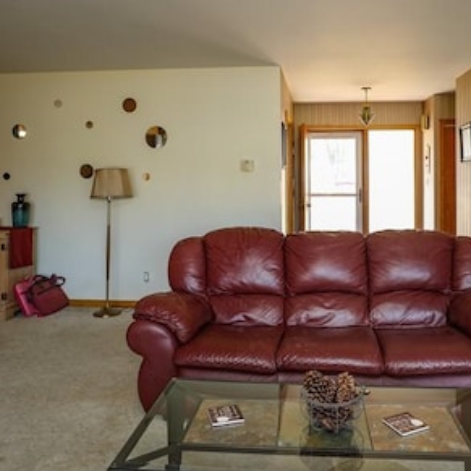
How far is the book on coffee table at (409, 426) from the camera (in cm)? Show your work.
Opposite edges: (383, 420), (429, 428)
Real size ~ 17.4 cm
Size in the image = sqrt((429 - 383)**2 + (428 - 420)**2) = 47 px
Focal length ~ 490 px
Depth = focal length * real size / size in the image = 490 * 17.4 / 47 = 181.4 cm
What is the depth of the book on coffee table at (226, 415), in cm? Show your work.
Opposite edges: (208, 418), (243, 413)
Real size ~ 13.6 cm
Size in the image = sqrt((243 - 208)**2 + (418 - 413)**2) = 35 px
Depth = focal length * real size / size in the image = 490 * 13.6 / 35 = 190.4 cm
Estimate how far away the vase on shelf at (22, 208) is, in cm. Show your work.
Opposite edges: (20, 193), (20, 227)
Real size ~ 35.7 cm
Size in the image = 227 - 193 = 34 px
Depth = focal length * real size / size in the image = 490 * 35.7 / 34 = 514.5 cm
